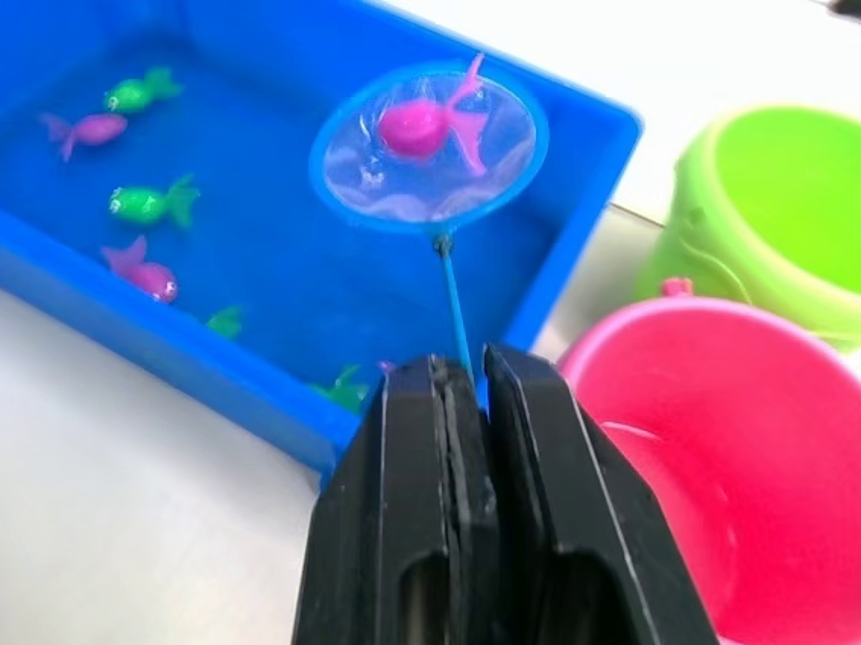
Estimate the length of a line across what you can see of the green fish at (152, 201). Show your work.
True size ~ 3.6 cm
Endpoints: (110, 201), (193, 201)
Apparent size = 193 - 110 = 83 px
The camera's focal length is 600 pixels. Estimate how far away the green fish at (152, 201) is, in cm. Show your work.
Distance = focal length * true size / apparent size = 600 * 3.6 / 83 = 26.0 cm
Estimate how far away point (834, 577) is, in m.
0.18
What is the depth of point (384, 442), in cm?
6.6
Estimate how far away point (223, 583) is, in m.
0.21
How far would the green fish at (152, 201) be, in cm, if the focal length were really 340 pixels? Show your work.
Distance = focal length * true size / apparent size = 340 * 3.6 / 83 = 14.7 cm
